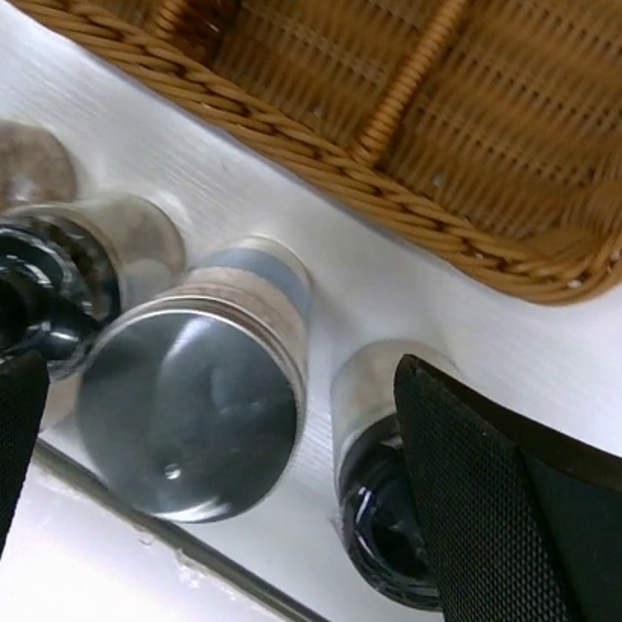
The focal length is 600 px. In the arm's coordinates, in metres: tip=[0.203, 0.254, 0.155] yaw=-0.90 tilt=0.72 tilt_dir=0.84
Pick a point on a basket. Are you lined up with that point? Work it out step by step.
Basket: at (495, 93)
Where the gripper would land if lowered straight down: (218, 365)
Gap right in the image ≈ 0.094 m
Gap up in the image ≈ 0.085 m
Image right, in the arm's axes = (cos(yaw), sin(yaw)) = (cos(-0.90), sin(-0.90)) = (0.622, -0.783)
Image up, in the arm's axes = (-sin(yaw), cos(yaw)) = (0.783, 0.622)
Move = gap right * image right + gap up * image up = 0.094 * (0.622, -0.783) + 0.085 * (0.783, 0.622) = (0.125, -0.021) m
Goal = tip + move = (0.203, 0.254) + (0.125, -0.021) = (0.328, 0.233) m
Length of the move = sqrt(0.125^2 + (-0.021)^2) = 0.127 m
Lined up (within 0.02 m)? 0.127 >= 0.02, so no
